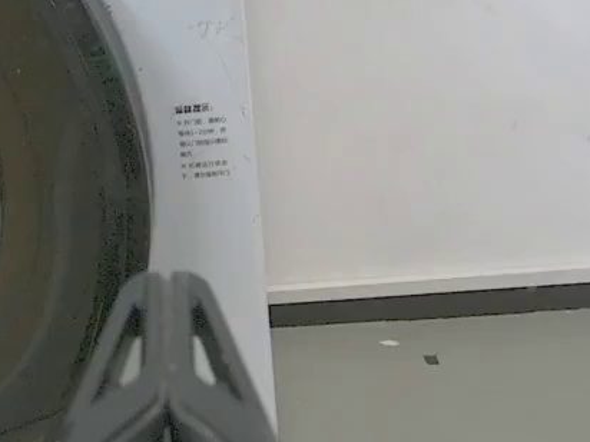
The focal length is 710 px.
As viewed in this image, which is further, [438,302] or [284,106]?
[438,302]

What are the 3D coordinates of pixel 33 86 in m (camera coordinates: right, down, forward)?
(-0.139, -0.073, 0.362)

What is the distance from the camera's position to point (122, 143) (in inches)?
14.45

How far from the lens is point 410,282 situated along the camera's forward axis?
1.08m

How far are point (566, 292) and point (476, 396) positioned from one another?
24.9 cm

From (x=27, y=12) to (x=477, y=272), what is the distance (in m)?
0.85

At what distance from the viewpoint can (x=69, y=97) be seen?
360mm

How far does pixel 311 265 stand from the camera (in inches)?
41.62

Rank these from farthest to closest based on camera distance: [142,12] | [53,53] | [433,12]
[433,12]
[142,12]
[53,53]

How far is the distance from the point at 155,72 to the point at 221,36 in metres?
0.04

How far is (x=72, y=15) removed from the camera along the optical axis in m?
0.34

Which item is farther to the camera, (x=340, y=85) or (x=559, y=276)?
(x=559, y=276)

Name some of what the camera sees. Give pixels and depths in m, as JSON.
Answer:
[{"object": "door", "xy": [73, 146], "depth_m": 0.373}]

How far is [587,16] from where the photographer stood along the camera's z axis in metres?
0.94

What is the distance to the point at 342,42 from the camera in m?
0.93

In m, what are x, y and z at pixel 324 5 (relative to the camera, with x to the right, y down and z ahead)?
(0.032, -0.268, 0.912)

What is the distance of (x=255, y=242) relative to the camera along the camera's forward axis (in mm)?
451

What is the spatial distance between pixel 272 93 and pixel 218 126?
54.3 cm
